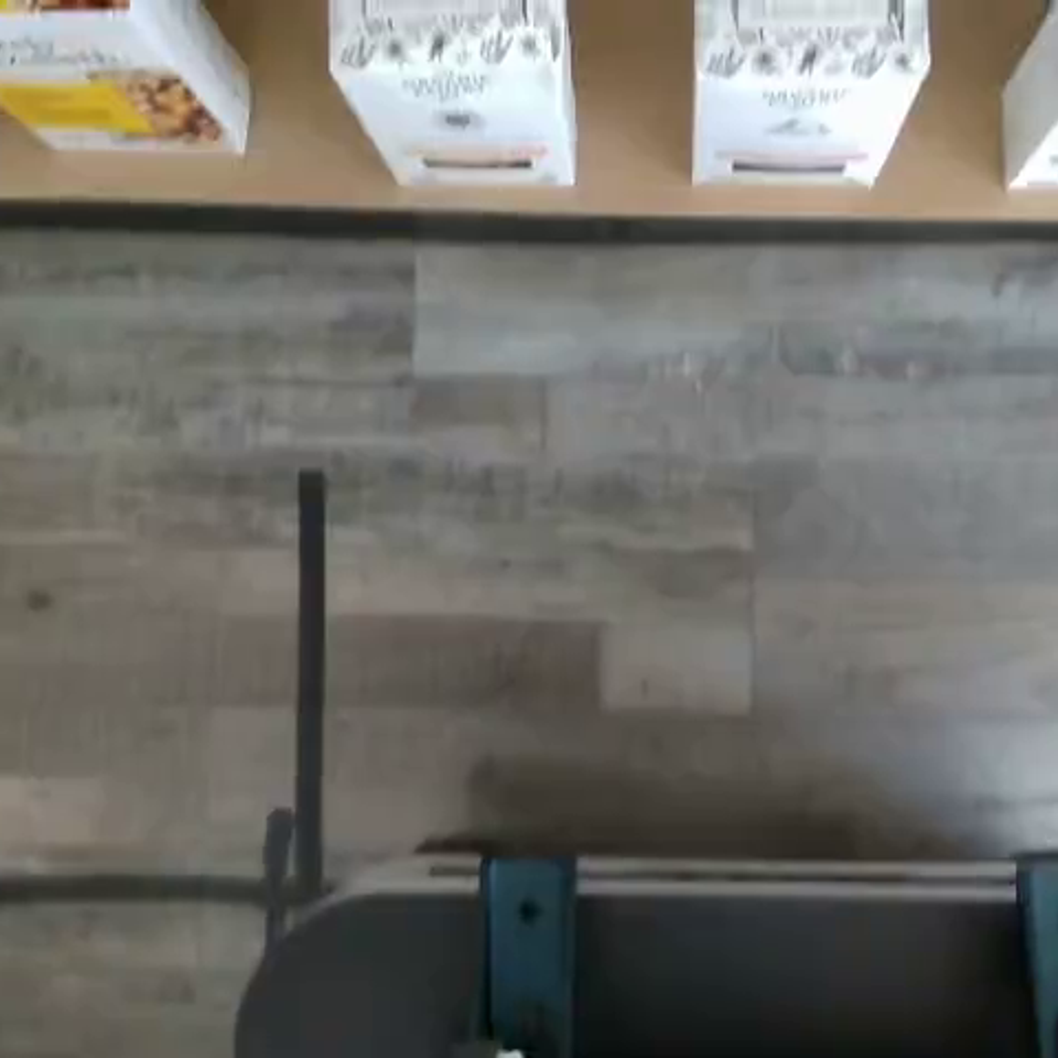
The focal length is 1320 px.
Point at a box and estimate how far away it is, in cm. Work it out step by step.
Position in the image: (805, 82)
Edge pixels: (696, 89), (916, 92)
Apparent size = sqrt((916 - 696)^2 + (92 - 89)^2) = 220 px
True size: about 11.8 cm
Depth = focal length * true size / apparent size = 1320 * 11.8 / 220 = 70.8 cm
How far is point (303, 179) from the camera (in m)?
0.893
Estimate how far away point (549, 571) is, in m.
0.942
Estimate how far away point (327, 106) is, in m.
0.895
